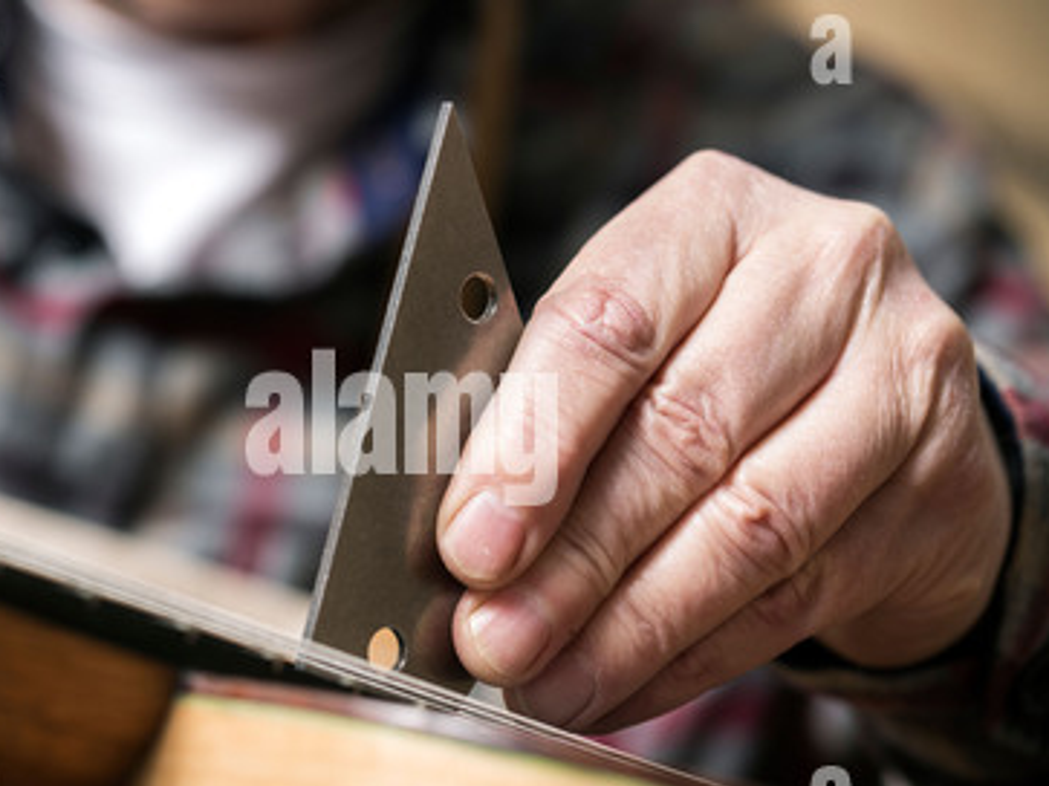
Prompt: What is the distance between the camera and the metal scraper tool?
a) 37.5 cm b) 82.2 cm
Response: a

Prompt: Report the point-to-point distance between point (x=758, y=377) and point (x=492, y=770).
a) 21.8 cm b) 11.4 cm c) 41.9 cm d) 80.2 cm
Response: b

Prompt: Is point (x=758, y=377) at less than 25 cm from the camera?
a) Yes b) No
Response: b

Prompt: What is the true 3D distance from point (x=336, y=720) to the metal scraper tool at (x=414, y=365)?
a) 11.2 cm b) 8.0 cm
Response: a

